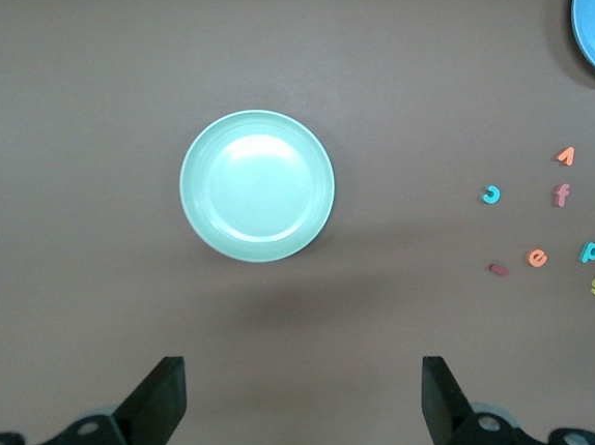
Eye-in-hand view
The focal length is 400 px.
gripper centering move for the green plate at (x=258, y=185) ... Left 8.6 cm, up 6.6 cm
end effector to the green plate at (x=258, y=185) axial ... 38.1 cm
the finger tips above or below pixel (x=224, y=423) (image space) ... Above
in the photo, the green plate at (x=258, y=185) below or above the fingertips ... Above
